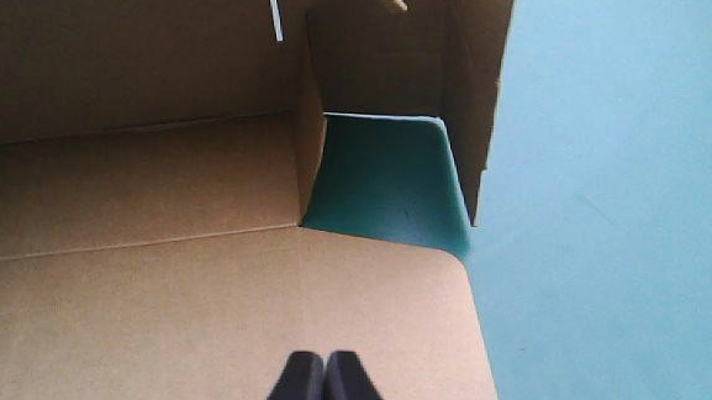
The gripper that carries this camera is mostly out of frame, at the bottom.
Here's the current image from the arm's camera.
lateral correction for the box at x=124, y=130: Left.
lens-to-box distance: 43.1 centimetres.
